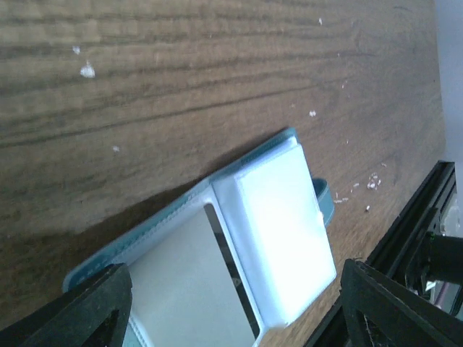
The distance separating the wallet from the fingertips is 4.9 cm.
